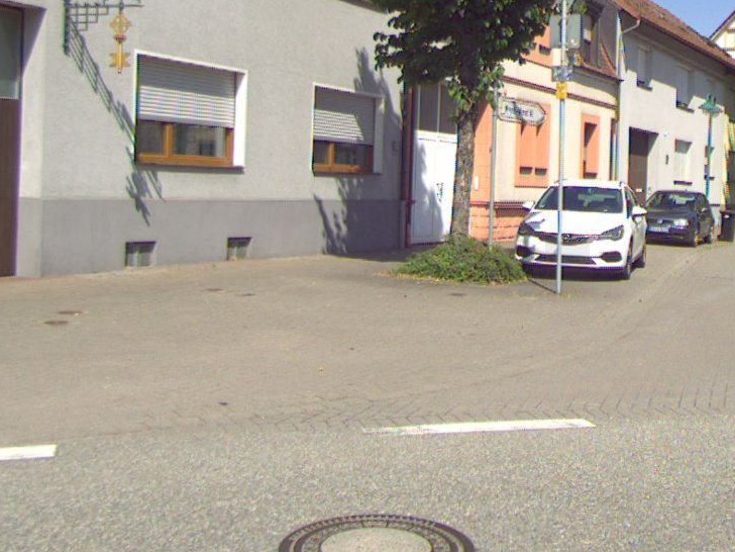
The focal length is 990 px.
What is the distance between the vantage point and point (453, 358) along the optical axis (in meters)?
8.15

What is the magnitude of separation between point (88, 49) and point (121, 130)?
1126 mm

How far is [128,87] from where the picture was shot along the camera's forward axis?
45.1 feet

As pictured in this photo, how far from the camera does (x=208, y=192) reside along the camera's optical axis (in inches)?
596

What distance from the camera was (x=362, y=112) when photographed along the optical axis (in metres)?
19.0

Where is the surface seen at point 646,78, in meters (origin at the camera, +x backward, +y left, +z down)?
(-33.05, -9.63, -6.51)

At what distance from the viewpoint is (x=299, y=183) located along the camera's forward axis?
56.0 feet

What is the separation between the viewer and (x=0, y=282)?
1203cm

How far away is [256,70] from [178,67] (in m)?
1.61

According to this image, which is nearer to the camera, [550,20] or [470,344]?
[470,344]

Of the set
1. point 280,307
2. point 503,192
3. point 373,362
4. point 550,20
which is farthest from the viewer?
point 503,192

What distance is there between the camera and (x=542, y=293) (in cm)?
1234

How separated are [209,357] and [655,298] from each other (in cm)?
650

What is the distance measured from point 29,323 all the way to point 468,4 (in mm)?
7389

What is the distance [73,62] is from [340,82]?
5958 mm

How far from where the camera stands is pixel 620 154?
31.1 meters

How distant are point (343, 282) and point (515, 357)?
16.2ft

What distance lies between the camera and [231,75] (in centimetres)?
1556

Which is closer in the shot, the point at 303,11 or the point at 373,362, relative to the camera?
the point at 373,362

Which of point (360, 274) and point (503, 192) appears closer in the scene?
point (360, 274)

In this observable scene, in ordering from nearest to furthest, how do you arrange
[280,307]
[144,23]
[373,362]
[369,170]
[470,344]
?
[373,362]
[470,344]
[280,307]
[144,23]
[369,170]

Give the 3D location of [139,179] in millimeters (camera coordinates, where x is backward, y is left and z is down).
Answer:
(-13987, 3074, -1291)

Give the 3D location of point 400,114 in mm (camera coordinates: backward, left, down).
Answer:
(-19692, -670, -3087)
